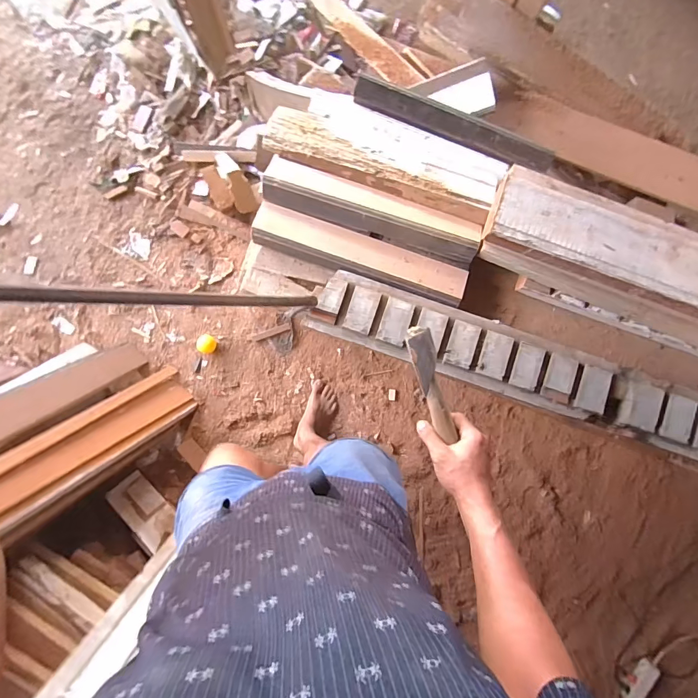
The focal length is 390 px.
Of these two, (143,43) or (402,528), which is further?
(143,43)

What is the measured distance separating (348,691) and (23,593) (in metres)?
1.183

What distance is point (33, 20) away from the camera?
146.2 centimetres

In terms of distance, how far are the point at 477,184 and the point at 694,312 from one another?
43.9cm

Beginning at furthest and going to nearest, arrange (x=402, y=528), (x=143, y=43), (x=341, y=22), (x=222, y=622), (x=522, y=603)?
(x=143, y=43)
(x=341, y=22)
(x=402, y=528)
(x=522, y=603)
(x=222, y=622)

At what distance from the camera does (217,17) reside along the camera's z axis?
1136 millimetres

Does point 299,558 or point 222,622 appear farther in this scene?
point 299,558

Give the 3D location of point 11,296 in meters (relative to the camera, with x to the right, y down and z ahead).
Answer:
(-0.350, -0.055, 0.407)

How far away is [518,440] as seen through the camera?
4.797 feet

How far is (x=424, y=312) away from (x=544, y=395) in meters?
0.287

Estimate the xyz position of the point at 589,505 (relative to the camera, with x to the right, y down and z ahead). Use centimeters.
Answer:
(88.8, 57.6, 144.7)

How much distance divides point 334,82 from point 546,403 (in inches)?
49.05

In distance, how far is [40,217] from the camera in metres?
1.427

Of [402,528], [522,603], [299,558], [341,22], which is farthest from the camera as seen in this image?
[341,22]

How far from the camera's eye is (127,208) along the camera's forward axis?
1.431m

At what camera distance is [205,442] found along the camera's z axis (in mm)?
1404

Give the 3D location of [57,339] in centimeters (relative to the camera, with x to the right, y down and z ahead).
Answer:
(-104.1, -3.3, 140.2)

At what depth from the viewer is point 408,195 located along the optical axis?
2.537 ft

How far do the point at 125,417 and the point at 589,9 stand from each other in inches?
96.14

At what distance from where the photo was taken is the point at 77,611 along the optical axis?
989 millimetres

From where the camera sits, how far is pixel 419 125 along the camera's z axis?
843 mm

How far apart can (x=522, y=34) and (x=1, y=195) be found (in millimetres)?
1789
